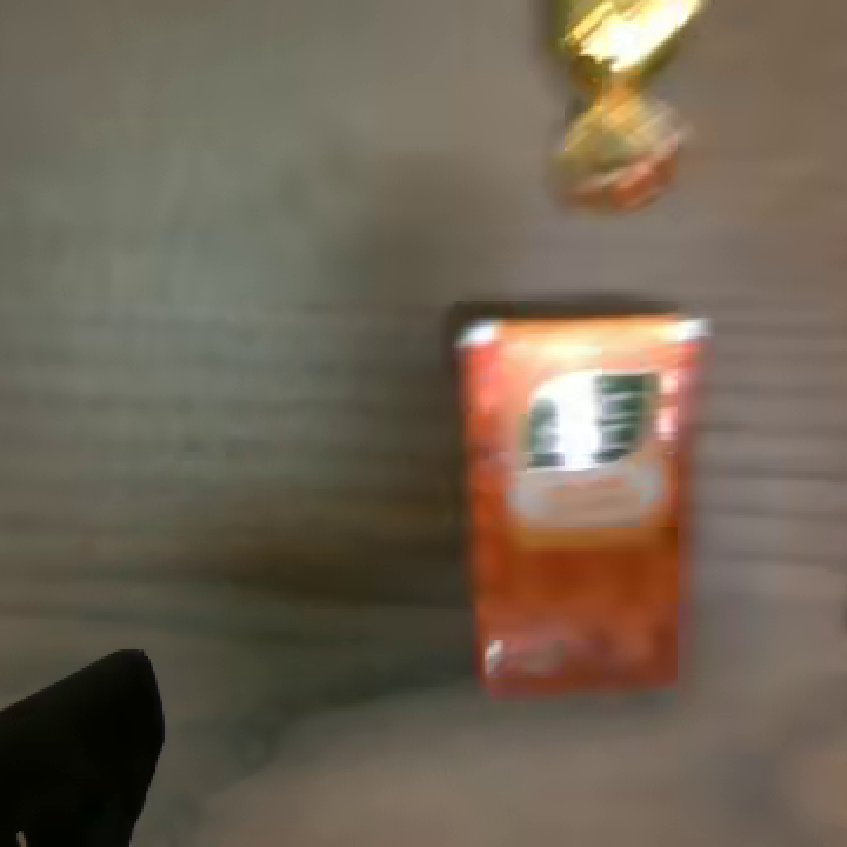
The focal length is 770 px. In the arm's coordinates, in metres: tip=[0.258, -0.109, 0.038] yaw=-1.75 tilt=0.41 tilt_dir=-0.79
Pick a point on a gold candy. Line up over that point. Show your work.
Gold candy: pixel (615, 130)
Going straight down, the gripper lands at: (467, 579)
Gap right in the image ≈ 0.026 m
Gap up in the image ≈ 0.082 m
Image right, in the arm's axes = (cos(yaw), sin(yaw)) = (cos(-1.75), sin(-1.75)) = (-0.178, -0.984)
Image up, in the arm's axes = (-sin(yaw), cos(yaw)) = (0.984, -0.178)
Move = gap right * image right + gap up * image up = 0.026 * (-0.178, -0.984) + 0.082 * (0.984, -0.178) = (0.076, -0.040) m
Target = tip + move = (0.258, -0.109) + (0.076, -0.040) = (0.334, -0.149) m
Distance to move = sqrt(0.076^2 + (-0.040)^2) = 0.086 m
Lined up before the move (within 0.02 m)? 0.086 >= 0.02, so no
